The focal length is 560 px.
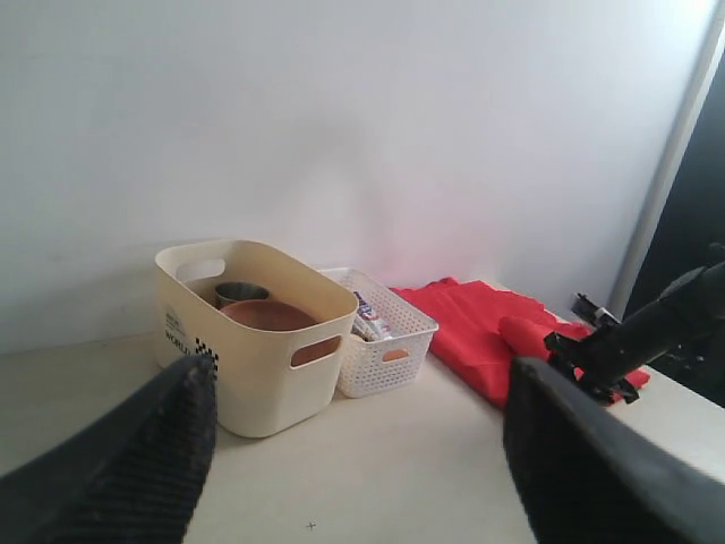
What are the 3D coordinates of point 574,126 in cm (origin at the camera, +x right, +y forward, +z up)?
(43.2, 113.2, 24.2)

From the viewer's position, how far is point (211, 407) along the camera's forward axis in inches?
4.52

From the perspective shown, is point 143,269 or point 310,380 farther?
point 143,269

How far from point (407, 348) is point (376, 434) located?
123 millimetres

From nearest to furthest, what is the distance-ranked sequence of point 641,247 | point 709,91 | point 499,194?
point 499,194 → point 709,91 → point 641,247

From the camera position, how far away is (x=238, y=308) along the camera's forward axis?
685 mm

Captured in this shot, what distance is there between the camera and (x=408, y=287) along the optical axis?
105.2 cm

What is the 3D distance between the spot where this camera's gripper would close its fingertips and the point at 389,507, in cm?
49.7

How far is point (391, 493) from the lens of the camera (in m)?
0.58

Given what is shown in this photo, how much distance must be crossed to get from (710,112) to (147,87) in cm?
128.7

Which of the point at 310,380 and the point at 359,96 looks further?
the point at 359,96

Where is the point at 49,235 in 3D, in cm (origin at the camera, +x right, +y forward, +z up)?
(-35.8, 64.8, 1.3)

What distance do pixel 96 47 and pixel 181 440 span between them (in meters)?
0.61

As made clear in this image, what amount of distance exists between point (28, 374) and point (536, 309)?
0.83 metres

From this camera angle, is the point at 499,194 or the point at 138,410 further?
the point at 499,194

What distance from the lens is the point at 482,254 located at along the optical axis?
3.738ft

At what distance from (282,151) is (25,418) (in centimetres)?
43.6

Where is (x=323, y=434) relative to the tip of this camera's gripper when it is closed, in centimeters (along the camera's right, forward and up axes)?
(-4.4, 52.5, -18.5)

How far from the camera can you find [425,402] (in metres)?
0.74

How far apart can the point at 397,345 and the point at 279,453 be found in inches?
7.96

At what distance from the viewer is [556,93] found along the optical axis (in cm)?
105.8

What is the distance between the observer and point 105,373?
676mm

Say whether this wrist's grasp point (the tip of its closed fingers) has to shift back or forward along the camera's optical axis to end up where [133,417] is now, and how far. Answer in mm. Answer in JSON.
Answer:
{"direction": "back", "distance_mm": 32}

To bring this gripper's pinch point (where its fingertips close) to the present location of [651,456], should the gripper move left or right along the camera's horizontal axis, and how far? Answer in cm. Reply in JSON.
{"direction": "right", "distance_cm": 4.0}

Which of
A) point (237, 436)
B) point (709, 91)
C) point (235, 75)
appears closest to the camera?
point (237, 436)

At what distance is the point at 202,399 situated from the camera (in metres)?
0.11

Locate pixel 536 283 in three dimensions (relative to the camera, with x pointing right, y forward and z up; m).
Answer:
(0.412, 1.310, -0.088)
